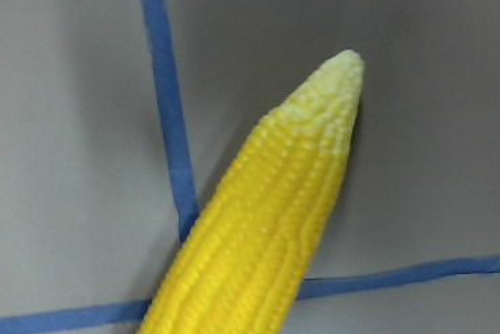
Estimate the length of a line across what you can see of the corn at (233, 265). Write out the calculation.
True span ≈ 4.9 cm
Edge pixels: (186, 242), (296, 297)
Span in pixels = √((296 − 186)² + (297 − 242)²) = 123 px
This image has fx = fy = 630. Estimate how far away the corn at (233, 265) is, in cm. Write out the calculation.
Distance from the camera = focal length × true span ÷ span in pixels = 630 × 4.9 ÷ 123 = 25.1 cm
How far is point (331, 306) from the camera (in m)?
0.287
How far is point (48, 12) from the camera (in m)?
0.257
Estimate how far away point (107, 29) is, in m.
0.260
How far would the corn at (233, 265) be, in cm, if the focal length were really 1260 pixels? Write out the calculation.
Distance from the camera = focal length × true span ÷ span in pixels = 1260 × 4.9 ÷ 123 = 50.2 cm
